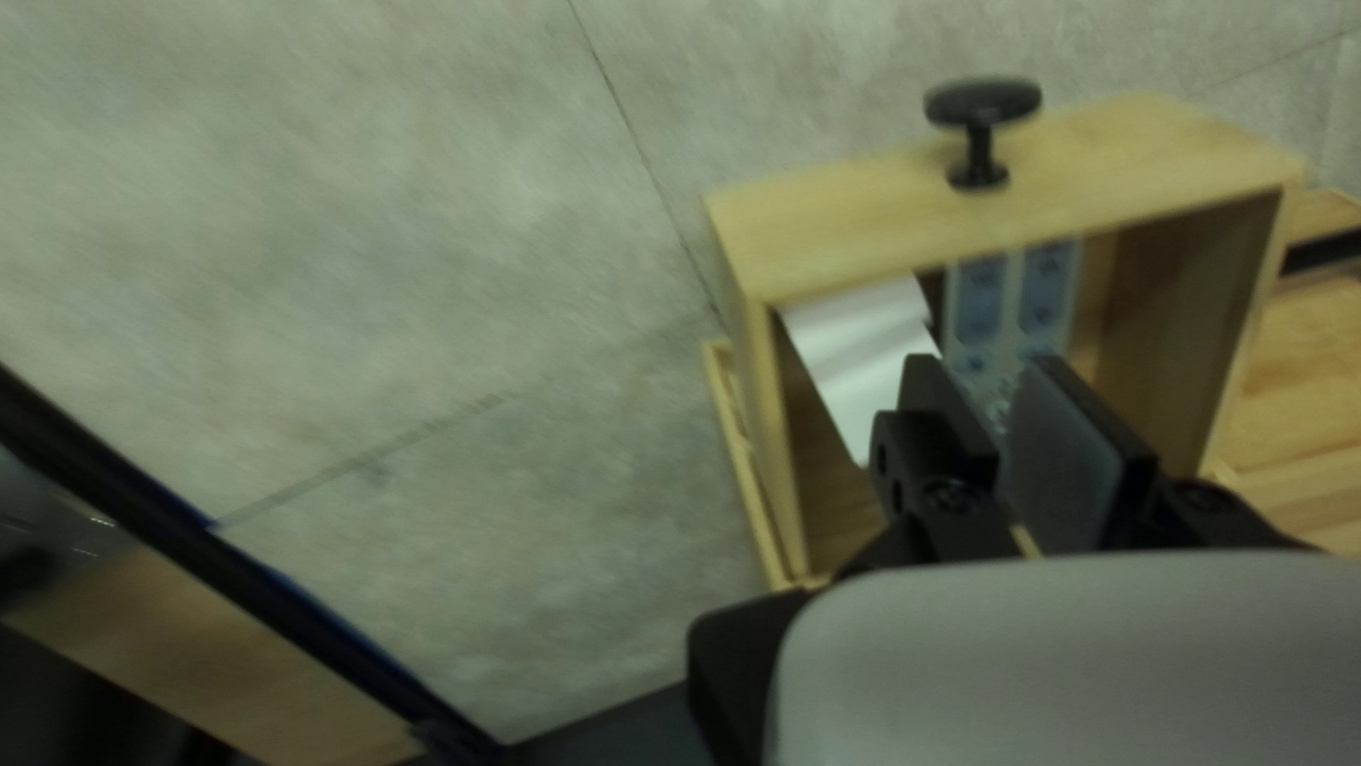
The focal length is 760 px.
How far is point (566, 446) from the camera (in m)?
0.425
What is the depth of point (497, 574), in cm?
48.4
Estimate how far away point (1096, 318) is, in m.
0.314
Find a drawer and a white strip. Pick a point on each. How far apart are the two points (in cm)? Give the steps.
Drawer: at (979, 213), depth ~ 20.8 cm
White strip: at (865, 354), depth ~ 23.7 cm
Offset across the image ~ 4.5 cm
Depth offset = 23.7 - 20.8 = 2.9 cm
Total distance = sqrt(offset across the image**2 + depth offset**2) = sqrt(4.5**2 + 2.9**2) = 5.4 cm
